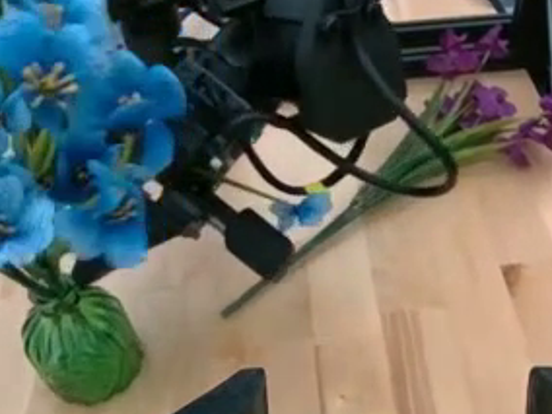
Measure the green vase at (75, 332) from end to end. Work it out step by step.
Real size: about 7.0 cm
Endpoints: (58, 298), (108, 397)
Apparent size = sqrt((108 - 58)^2 + (397 - 298)^2) = 111 px
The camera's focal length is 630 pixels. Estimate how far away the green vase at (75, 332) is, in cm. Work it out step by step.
Depth = focal length * real size / apparent size = 630 * 7.0 / 111 = 39.7 cm
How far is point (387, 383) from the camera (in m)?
0.41
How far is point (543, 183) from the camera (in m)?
0.52
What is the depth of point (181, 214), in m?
0.36
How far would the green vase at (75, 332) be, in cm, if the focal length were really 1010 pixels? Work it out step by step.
Depth = focal length * real size / apparent size = 1010 * 7.0 / 111 = 63.7 cm
